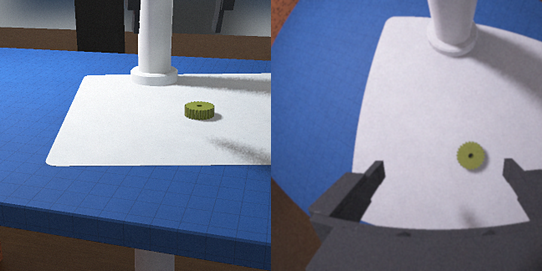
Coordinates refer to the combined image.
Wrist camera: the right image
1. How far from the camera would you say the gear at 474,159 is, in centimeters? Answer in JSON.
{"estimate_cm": 24.5}
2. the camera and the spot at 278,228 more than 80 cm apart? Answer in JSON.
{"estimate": true}
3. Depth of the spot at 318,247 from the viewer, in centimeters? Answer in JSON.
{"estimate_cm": 123.5}
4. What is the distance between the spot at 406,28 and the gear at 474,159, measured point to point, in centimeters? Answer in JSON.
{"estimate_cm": 26.9}
